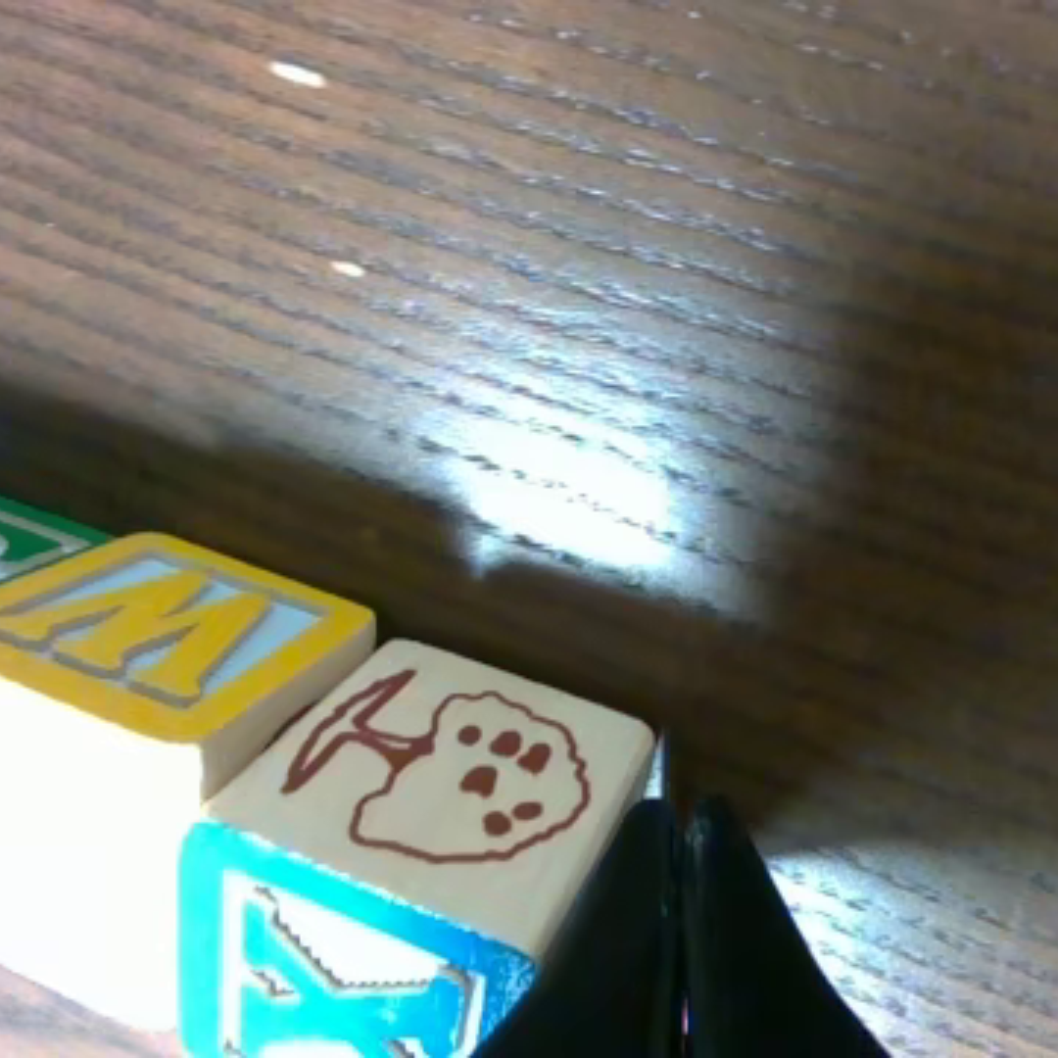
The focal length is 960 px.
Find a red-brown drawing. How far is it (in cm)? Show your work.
Location: (483, 792)
Edge pixels: (311, 738), (584, 809)
Apparent size = √((584 - 311)² + (809 - 738)²) = 282 px
Actual size ≈ 2.6 cm
Distance = focal length · actual size / apparent size = 960 · 2.6 / 282 = 8.9 cm
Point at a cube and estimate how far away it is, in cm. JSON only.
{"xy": [119, 674], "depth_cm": 8.2}
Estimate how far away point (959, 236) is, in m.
0.08
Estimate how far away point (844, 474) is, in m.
0.09
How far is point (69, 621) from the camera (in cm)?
8.7
